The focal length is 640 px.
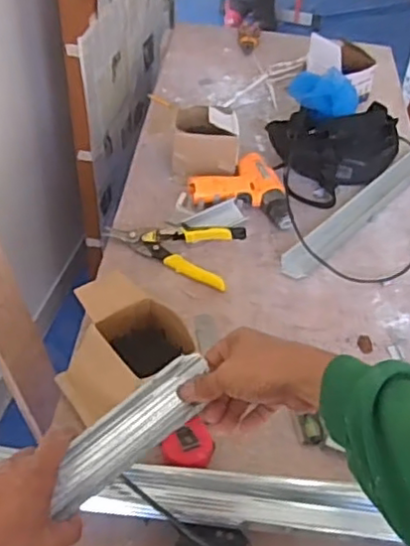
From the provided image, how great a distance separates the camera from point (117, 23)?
4.738 feet

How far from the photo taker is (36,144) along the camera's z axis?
1.53 metres

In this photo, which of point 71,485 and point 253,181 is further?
point 253,181

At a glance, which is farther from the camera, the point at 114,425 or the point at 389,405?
the point at 114,425

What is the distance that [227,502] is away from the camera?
72.7cm

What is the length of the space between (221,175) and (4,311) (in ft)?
1.48

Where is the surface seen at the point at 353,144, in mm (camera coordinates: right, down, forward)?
(287, -247, 1215)

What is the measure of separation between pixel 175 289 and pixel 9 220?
0.64m

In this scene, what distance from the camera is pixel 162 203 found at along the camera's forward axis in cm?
116.2

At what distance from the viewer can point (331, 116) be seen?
1199 mm

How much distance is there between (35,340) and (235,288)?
0.34 metres

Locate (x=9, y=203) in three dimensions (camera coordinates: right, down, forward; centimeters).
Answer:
(-43.6, -15.6, 148.1)

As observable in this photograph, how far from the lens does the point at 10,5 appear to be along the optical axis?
1.31 m

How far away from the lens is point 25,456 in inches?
20.93

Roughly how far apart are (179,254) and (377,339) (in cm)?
34.3

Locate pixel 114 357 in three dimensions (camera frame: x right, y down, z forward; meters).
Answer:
(-0.114, 0.109, 0.825)

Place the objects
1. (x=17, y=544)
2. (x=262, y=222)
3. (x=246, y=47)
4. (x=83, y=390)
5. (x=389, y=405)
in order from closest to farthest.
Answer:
(x=389, y=405), (x=17, y=544), (x=83, y=390), (x=262, y=222), (x=246, y=47)

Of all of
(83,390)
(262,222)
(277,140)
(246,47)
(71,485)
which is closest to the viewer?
(71,485)

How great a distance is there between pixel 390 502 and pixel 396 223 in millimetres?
842

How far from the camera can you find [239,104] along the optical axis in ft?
4.70

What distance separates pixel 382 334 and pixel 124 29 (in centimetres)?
96.0

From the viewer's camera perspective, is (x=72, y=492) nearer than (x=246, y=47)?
Yes

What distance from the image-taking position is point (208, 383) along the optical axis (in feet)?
1.89
